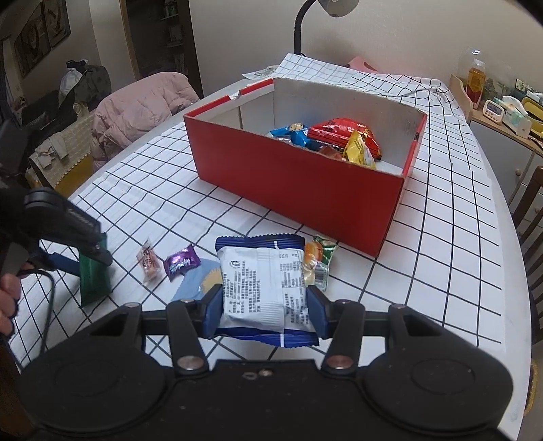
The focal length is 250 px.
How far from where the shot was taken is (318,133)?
1.114 ft

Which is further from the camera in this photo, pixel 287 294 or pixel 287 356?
pixel 287 356

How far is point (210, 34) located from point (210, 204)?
118.5cm

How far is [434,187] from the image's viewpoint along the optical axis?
1.086 feet

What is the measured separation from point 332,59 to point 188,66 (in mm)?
2338

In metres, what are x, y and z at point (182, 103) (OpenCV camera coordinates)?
(-0.388, -0.588, 1.021)

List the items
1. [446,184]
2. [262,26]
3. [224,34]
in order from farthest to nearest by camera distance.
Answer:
[224,34] > [262,26] > [446,184]

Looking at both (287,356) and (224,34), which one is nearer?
(287,356)

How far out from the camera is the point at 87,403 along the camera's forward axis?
0.03 m

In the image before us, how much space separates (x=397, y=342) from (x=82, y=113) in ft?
7.11

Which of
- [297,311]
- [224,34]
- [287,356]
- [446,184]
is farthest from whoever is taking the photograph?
[224,34]

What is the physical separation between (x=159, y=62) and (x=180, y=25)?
0.75m

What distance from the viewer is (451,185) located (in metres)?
0.33

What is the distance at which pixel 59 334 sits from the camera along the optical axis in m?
0.20

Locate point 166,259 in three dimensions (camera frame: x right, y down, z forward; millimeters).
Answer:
(-114, 33, 274)

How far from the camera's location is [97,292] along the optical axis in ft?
0.77

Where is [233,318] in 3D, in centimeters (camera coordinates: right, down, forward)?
(-1.6, 4.4, 12.2)

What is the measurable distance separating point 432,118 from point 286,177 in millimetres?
566

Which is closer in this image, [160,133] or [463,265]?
[463,265]

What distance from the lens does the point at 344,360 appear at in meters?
0.06

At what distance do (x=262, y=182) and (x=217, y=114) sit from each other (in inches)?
5.67

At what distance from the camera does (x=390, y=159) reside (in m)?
0.37

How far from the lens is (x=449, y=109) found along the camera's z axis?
0.55 m
